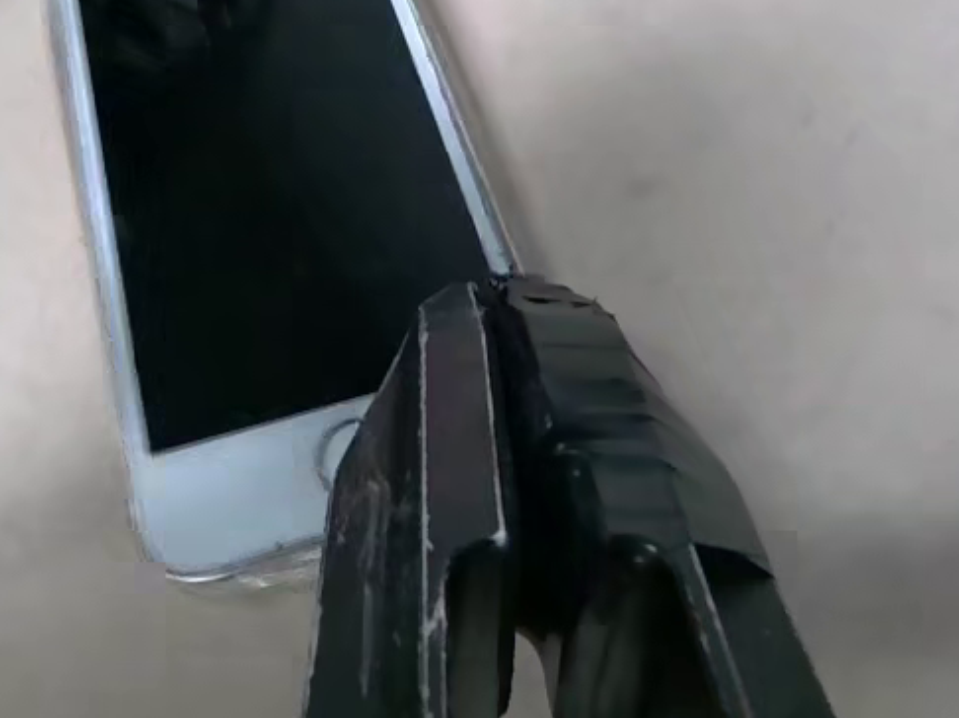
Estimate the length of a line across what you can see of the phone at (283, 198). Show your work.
True span ≈ 6.1 cm
Endpoints: (88, 232), (477, 166)
Span in the image = √((477 - 88)² + (232 - 166)²) = 395 px
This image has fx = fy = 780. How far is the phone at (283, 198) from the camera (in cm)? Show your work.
Depth = focal length × true span / span in the image = 780 × 6.1 / 395 = 12.0 cm
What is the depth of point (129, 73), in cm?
12.7
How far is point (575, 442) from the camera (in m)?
0.061
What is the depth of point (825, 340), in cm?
10.4
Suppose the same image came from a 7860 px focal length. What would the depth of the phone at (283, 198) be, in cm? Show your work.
Depth = focal length × true span / span in the image = 7860 × 6.1 / 395 = 121.4 cm
